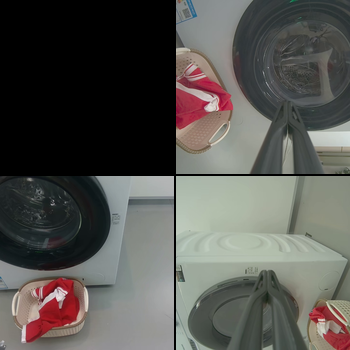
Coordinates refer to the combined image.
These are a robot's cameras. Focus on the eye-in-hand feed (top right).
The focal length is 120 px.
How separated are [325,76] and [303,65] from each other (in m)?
0.090

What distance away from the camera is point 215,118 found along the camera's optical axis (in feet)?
1.641

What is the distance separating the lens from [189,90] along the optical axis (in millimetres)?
403

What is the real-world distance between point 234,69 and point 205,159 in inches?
16.64

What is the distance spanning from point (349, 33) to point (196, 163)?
0.711 metres

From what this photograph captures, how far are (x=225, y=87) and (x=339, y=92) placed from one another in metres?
0.424

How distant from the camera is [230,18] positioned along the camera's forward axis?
0.384m

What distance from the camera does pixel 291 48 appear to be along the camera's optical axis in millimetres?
397

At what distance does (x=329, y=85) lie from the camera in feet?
1.281

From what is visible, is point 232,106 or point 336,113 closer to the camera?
point 336,113

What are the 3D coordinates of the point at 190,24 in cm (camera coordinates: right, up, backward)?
(-22.5, 19.9, -43.0)

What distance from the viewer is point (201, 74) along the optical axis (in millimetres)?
436

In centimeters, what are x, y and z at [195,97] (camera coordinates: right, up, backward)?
(-19.5, -3.3, -39.1)

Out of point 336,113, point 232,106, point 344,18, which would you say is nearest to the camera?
point 344,18

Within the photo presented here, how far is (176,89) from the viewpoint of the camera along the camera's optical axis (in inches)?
15.55

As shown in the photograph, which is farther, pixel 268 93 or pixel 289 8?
pixel 268 93

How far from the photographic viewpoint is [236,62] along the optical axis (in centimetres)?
39.6

